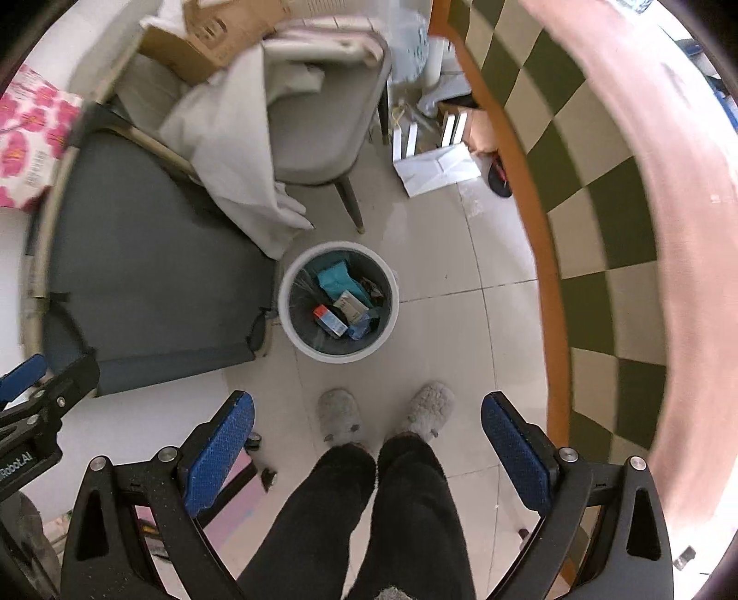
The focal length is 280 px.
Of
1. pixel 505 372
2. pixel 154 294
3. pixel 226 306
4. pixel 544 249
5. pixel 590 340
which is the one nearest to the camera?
pixel 590 340

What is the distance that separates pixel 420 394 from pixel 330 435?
0.942 feet

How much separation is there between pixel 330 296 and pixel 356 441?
41.5 cm

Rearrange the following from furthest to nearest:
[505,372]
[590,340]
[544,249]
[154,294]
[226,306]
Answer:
[505,372] > [226,306] > [154,294] > [544,249] > [590,340]

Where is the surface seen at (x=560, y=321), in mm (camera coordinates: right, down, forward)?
(216, 11, 263)

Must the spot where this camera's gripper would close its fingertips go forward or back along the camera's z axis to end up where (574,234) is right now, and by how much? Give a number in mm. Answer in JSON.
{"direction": "forward", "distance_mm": 80}

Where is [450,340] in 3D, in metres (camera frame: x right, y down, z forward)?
(0.249, 0.086, 0.812)

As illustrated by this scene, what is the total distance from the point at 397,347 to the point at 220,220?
586 millimetres

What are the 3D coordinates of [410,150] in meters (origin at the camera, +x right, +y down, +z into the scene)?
(0.137, -0.500, 0.774)

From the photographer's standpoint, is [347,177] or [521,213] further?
[347,177]

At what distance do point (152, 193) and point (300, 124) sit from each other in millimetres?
282

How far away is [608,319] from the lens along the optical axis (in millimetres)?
178

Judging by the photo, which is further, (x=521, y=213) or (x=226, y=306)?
(x=226, y=306)

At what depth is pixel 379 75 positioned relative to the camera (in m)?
0.400

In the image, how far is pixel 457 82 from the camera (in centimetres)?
61.1

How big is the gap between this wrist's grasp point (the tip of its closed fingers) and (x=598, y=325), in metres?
0.222

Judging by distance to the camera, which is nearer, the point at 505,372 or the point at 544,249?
the point at 544,249

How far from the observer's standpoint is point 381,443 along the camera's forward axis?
822 millimetres

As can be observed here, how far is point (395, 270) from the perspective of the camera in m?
0.830

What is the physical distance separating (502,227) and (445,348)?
42.5cm

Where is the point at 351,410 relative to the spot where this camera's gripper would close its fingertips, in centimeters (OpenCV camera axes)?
(-4.3, 25.1, 66.2)

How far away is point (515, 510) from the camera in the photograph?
2.525ft

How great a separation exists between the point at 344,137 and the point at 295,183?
0.390ft

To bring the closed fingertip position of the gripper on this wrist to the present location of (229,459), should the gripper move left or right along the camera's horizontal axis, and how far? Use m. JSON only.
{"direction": "left", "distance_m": 0.050}

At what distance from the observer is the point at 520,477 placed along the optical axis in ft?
0.235

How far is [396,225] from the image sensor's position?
83.2 cm

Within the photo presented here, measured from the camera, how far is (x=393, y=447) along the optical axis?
680 mm
